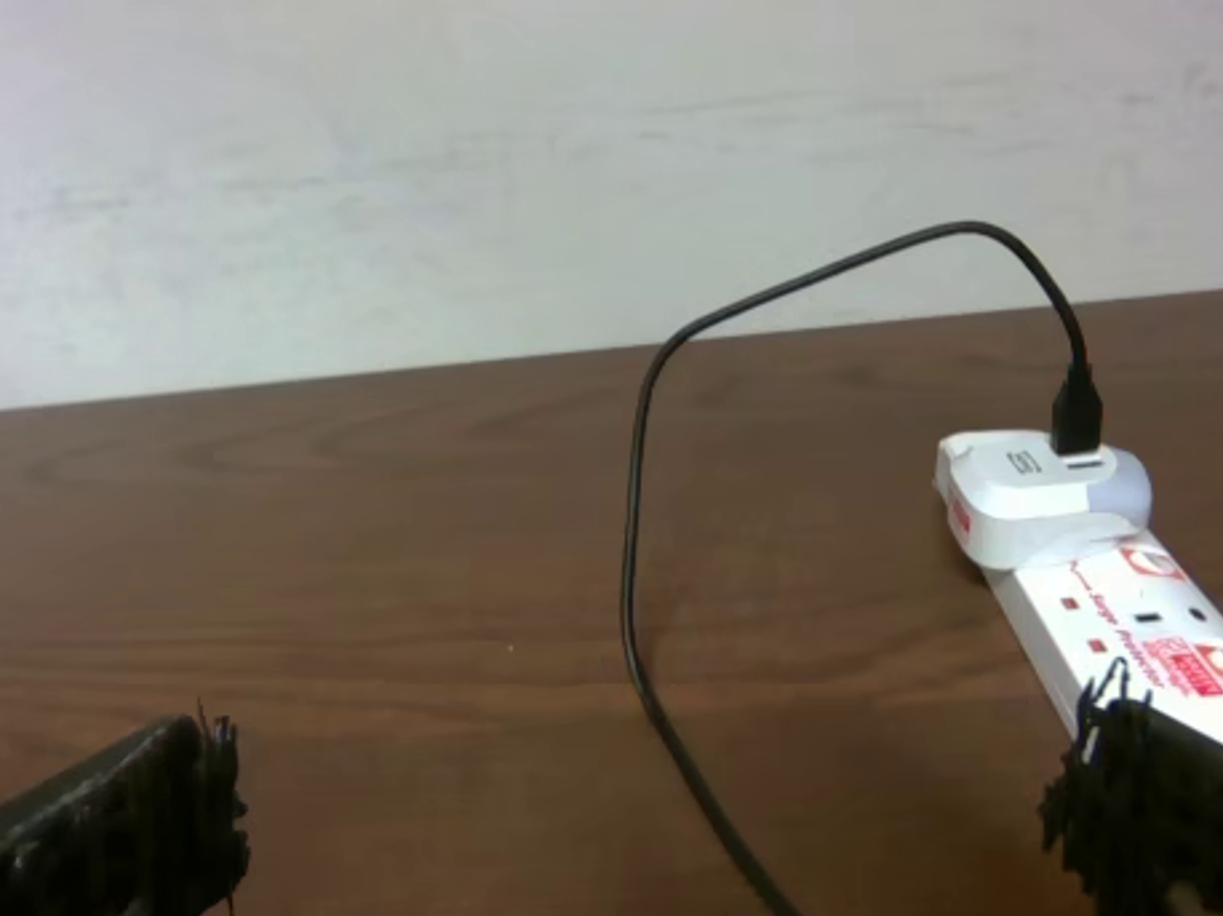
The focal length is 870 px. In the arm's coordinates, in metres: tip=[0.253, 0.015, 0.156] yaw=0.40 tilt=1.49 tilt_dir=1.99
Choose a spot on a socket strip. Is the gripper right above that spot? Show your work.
Socket strip: at (1122, 602)
Where the gripper would land: below the image
Error right in the image ≈ 0.157 m
Error up in the image ≈ 0.187 m
Image right, in the arm's axes = (cos(yaw), sin(yaw)) = (cos(0.40), sin(0.40)) = (0.921, 0.389)
Image up, in the arm's axes = (-sin(yaw), cos(yaw)) = (-0.389, 0.921)
Move = error right · image right + error up · image up = 0.157 · (0.921, 0.389) + 0.187 · (-0.389, 0.921) = (0.072, 0.233) m
Goal = tip + move = (0.253, 0.015) + (0.072, 0.233) = (0.325, 0.248) m
Distance to move = √(0.072² + 0.233²) = 0.244 m
Lined up (within 0.02 m)? 0.244 ≥ 0.02, so no
